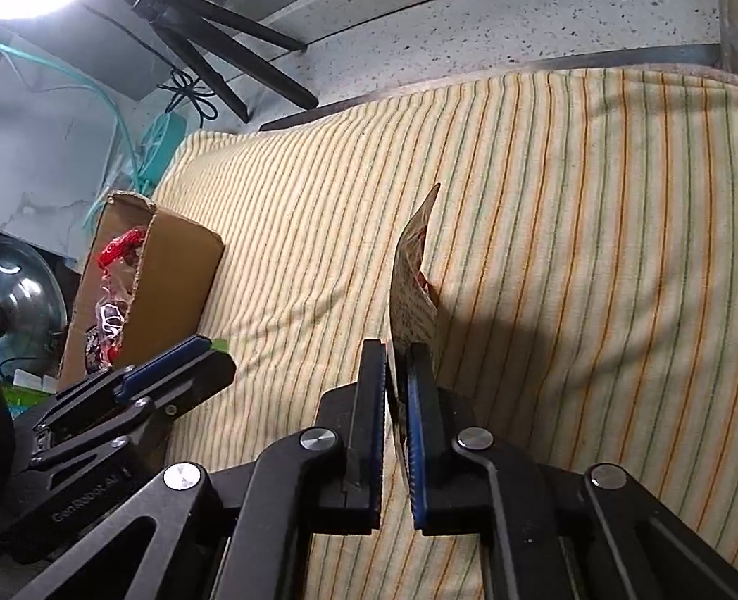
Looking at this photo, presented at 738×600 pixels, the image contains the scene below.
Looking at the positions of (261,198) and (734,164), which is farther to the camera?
(261,198)

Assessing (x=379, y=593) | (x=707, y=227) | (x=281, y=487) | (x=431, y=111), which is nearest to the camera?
(x=281, y=487)

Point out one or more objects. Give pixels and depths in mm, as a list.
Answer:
- box (153,277): 270 mm

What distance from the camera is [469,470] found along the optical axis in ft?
0.250

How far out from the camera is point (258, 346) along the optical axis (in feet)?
0.857

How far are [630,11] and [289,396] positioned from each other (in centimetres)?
30.5

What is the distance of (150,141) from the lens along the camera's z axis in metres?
0.544

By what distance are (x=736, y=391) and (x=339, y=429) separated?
13.1 cm

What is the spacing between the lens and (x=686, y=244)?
12.7 centimetres

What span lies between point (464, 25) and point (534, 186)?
0.173 m

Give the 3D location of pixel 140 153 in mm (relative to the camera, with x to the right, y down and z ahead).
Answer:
(-337, -203, 544)

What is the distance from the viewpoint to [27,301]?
0.623 meters

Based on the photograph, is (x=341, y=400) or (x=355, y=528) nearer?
(x=355, y=528)

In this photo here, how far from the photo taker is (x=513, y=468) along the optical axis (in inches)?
2.81

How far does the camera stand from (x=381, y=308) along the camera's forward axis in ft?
0.686

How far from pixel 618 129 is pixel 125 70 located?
667 millimetres

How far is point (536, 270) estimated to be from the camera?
0.165m

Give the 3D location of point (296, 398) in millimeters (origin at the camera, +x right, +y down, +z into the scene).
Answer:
(-39, 54, 231)
